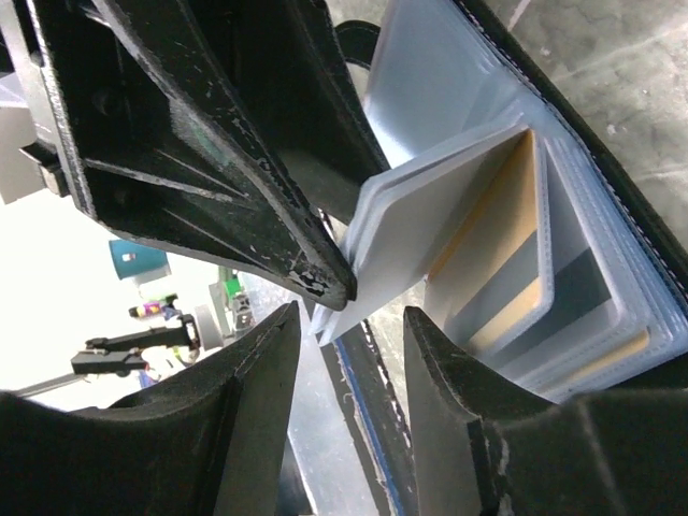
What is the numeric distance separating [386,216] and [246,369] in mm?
47

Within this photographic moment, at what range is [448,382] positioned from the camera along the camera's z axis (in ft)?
0.268

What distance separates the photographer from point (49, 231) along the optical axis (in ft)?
9.218

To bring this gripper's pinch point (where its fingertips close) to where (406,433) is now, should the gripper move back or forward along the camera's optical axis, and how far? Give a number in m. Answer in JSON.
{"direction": "forward", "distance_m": 0.130}

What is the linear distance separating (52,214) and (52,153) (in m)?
3.178

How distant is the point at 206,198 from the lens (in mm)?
134

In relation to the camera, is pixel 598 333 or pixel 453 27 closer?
pixel 598 333

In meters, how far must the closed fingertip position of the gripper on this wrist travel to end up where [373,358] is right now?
0.159

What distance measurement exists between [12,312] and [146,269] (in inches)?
28.60

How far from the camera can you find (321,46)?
0.136 metres

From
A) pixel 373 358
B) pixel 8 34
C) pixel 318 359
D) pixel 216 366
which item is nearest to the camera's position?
pixel 216 366

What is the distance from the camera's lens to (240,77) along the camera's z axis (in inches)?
5.93

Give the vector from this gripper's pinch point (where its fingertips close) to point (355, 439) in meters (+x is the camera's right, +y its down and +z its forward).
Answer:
(0.007, 0.127, 0.224)

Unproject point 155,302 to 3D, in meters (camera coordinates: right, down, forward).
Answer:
(-1.064, 0.252, 2.690)

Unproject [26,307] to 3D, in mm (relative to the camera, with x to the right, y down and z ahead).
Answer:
(-1743, 275, 2635)

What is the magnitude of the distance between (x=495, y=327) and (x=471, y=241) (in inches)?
1.24

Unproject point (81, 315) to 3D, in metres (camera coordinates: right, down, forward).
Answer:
(-1.471, 0.322, 2.680)

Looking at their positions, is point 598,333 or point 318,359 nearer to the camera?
point 598,333

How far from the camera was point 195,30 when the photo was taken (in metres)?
0.107

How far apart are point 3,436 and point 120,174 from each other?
11.7 cm

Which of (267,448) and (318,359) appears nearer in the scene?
(267,448)

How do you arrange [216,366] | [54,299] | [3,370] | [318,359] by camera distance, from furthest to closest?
[54,299], [3,370], [318,359], [216,366]

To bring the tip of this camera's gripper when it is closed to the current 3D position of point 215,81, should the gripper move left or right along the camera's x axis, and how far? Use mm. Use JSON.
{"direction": "left", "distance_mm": 32}

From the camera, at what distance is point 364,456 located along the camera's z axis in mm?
359

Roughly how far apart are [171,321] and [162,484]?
1.100 metres

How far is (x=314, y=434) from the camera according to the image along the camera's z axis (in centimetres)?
54.4

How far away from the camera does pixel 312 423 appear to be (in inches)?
21.47
